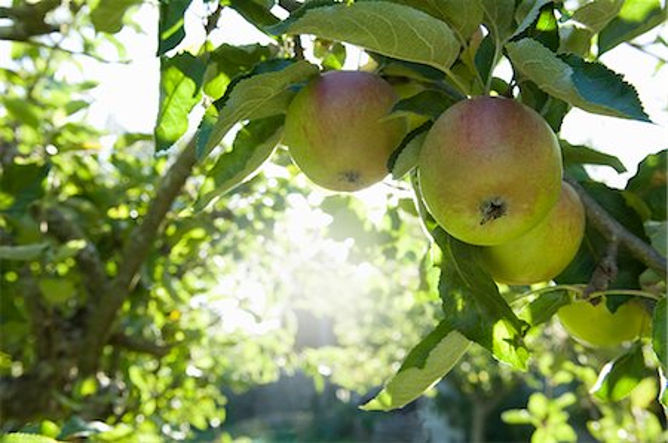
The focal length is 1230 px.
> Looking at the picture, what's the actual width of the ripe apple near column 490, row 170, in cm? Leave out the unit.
7.3
